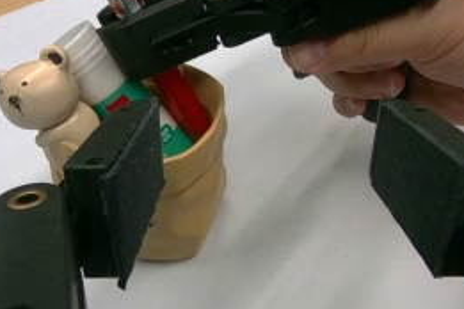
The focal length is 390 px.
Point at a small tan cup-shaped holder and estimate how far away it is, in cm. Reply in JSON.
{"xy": [192, 169], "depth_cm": 15.0}
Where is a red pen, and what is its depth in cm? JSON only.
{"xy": [125, 6], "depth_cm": 14.6}
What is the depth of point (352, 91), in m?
0.189
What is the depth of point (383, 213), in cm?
21.5
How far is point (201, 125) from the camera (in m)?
0.181
